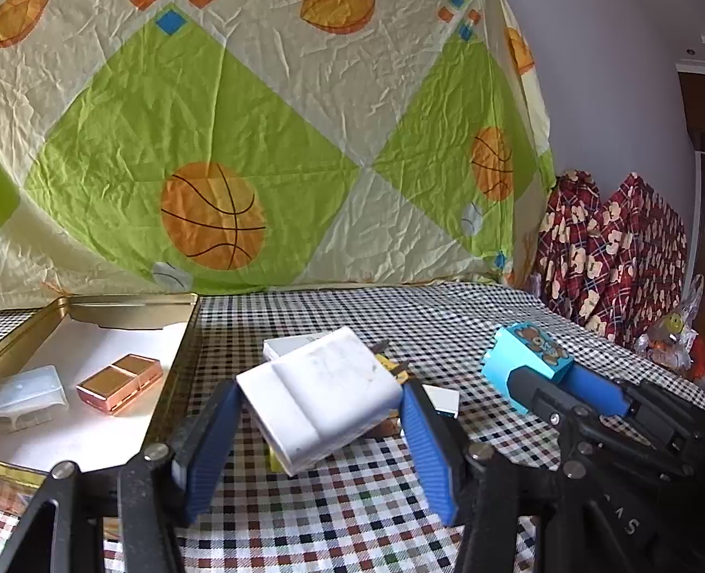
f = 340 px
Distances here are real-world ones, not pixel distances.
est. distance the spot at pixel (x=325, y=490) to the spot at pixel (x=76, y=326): 13.9 inches.
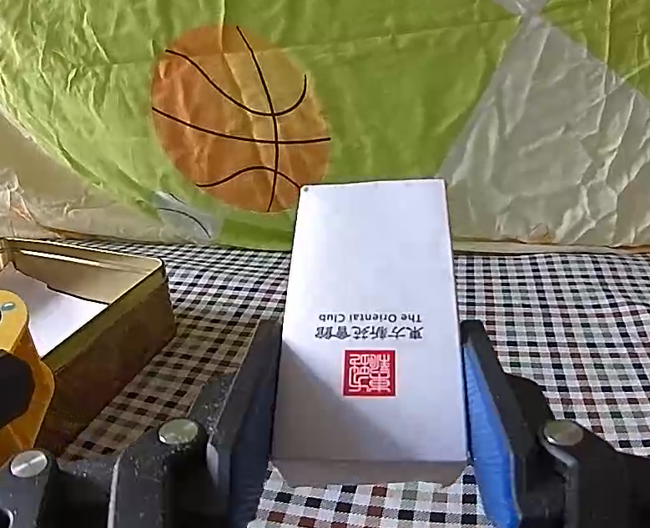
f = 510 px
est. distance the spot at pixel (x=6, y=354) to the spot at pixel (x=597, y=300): 14.5 inches.
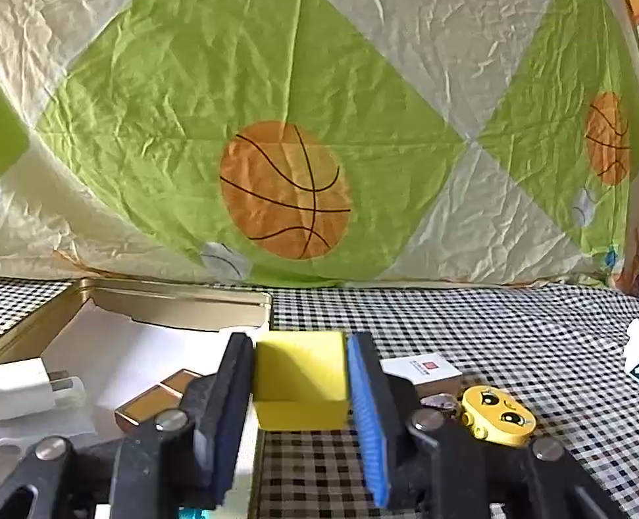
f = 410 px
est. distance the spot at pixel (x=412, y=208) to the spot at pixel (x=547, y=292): 10.5 inches.
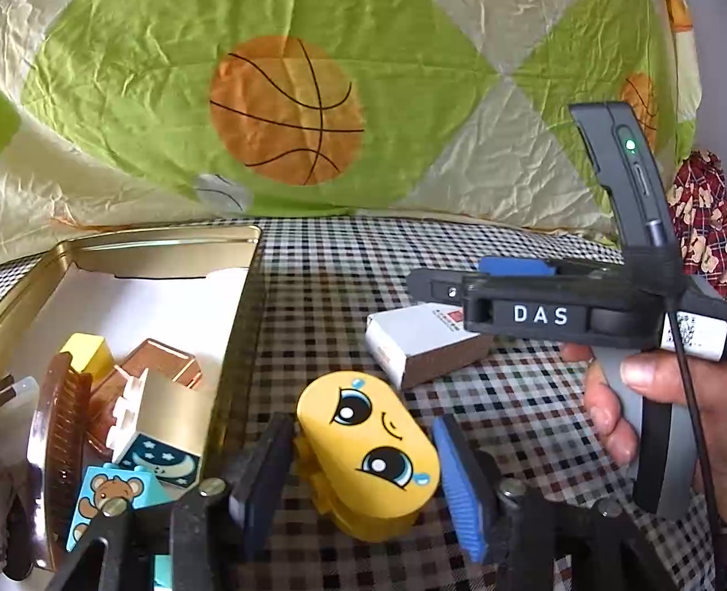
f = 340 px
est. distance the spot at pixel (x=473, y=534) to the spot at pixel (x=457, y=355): 5.8 inches.
